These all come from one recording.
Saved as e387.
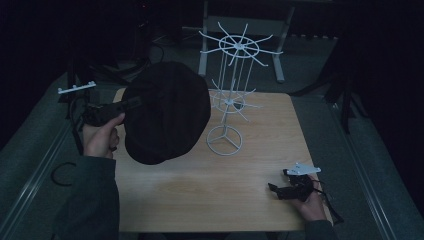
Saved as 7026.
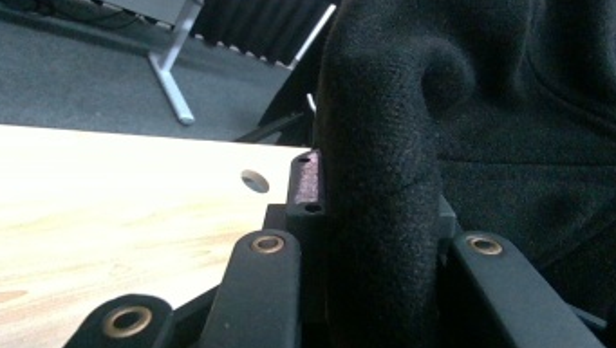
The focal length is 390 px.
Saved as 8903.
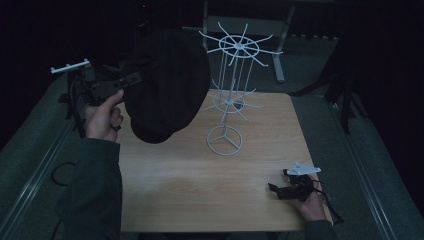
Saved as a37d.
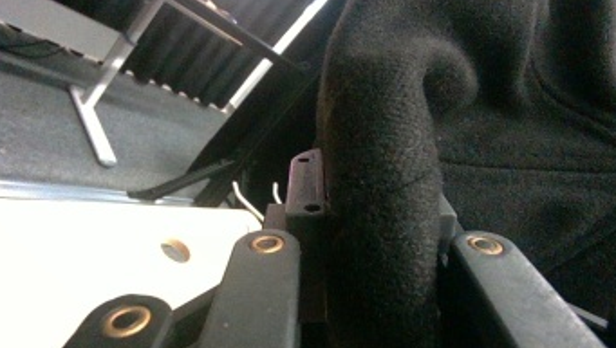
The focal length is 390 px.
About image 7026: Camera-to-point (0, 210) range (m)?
0.34 m.
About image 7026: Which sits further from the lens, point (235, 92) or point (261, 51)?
Point (261, 51).
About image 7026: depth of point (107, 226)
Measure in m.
0.39 m.
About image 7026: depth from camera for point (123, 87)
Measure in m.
1.62 m.
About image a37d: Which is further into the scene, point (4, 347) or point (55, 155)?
Point (55, 155).
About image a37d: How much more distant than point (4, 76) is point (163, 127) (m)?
0.58 m.
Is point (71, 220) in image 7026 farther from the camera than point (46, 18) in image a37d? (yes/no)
No.
